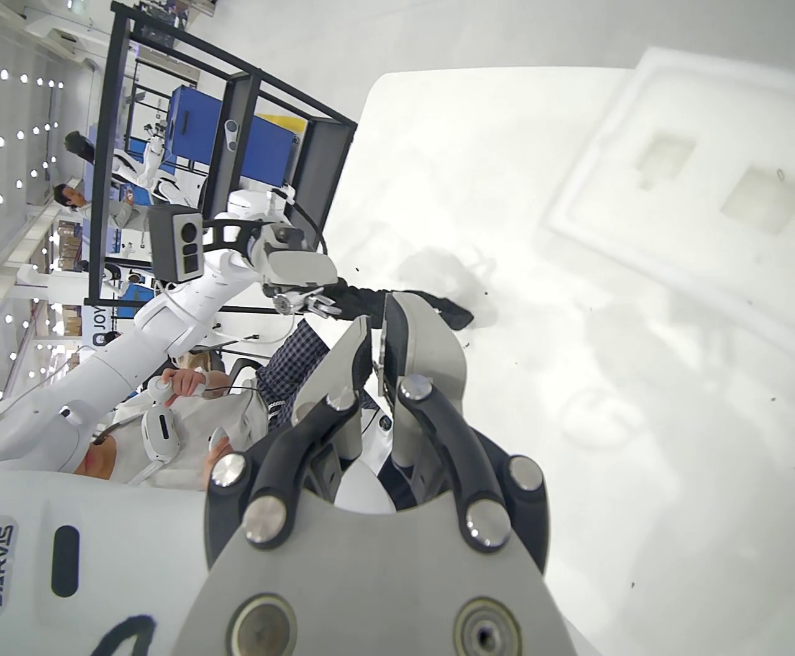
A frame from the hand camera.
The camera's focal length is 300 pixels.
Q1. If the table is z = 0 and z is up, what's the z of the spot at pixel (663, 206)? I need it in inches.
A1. 1.2

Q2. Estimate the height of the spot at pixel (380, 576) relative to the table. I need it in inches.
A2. 14.7

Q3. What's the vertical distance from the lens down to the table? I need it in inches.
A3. 16.1

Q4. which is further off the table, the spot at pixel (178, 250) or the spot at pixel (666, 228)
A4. spot at pixel (178, 250)

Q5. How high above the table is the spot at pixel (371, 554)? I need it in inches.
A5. 14.6

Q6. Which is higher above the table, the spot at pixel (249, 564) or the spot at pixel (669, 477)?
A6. spot at pixel (249, 564)

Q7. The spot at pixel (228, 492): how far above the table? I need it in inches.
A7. 15.2

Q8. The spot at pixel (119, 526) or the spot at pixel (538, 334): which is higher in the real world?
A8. spot at pixel (119, 526)

